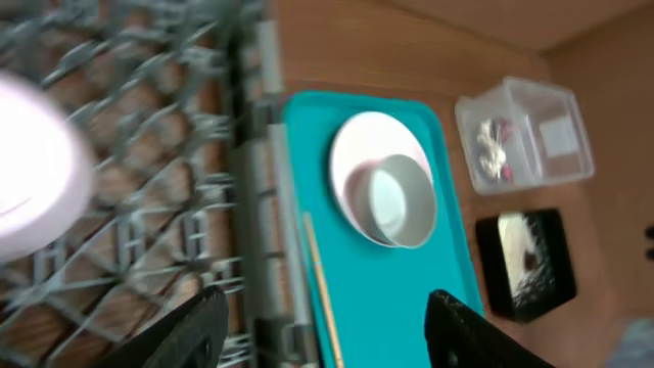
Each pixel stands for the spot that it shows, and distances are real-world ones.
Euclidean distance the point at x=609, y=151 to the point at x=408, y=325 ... 0.851 metres
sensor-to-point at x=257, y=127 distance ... 0.290 metres
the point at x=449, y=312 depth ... 0.080 metres
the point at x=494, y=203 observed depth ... 0.637 metres
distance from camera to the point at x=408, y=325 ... 0.446 metres
